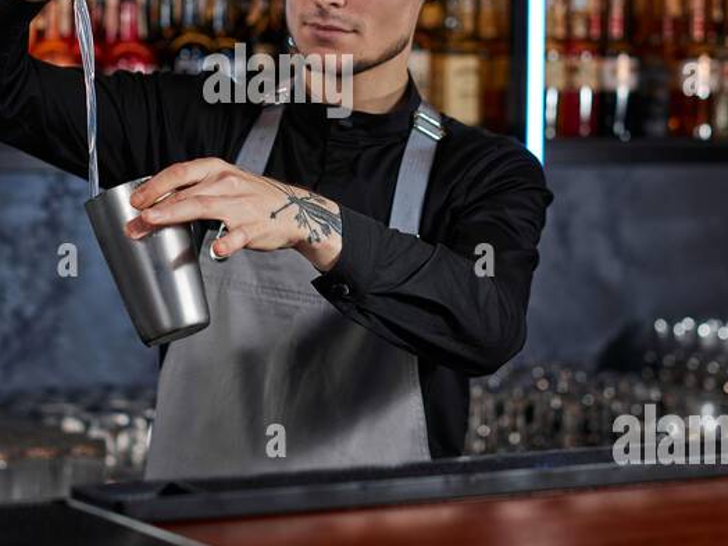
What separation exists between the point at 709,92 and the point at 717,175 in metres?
0.47

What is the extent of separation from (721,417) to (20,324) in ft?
4.21

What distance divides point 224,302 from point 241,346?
0.19 ft

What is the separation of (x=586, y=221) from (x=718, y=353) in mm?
443

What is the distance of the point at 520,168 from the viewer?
2.41 metres

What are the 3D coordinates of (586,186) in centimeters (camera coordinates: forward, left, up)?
(412, -47, 18)

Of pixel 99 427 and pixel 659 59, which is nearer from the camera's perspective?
pixel 99 427

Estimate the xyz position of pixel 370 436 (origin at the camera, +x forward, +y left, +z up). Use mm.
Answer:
(2297, -7, -191)

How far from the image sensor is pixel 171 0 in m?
3.39

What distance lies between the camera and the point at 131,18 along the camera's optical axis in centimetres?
330

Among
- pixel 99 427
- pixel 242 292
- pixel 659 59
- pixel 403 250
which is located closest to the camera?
pixel 403 250

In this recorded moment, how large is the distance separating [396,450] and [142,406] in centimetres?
109

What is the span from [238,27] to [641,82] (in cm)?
83

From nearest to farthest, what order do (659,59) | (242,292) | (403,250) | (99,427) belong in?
1. (403,250)
2. (242,292)
3. (99,427)
4. (659,59)

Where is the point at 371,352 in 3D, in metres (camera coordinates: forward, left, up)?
(2.30, -0.01, -0.09)

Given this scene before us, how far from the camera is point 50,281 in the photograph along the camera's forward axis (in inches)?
141

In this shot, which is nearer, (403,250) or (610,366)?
(403,250)

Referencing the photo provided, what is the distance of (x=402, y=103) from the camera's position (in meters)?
2.50

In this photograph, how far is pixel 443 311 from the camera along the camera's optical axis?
6.66 ft

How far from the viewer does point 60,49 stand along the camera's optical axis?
10.6ft

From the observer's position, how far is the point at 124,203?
1.59 meters

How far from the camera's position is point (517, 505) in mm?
1693

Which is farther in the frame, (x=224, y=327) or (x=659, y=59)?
(x=659, y=59)
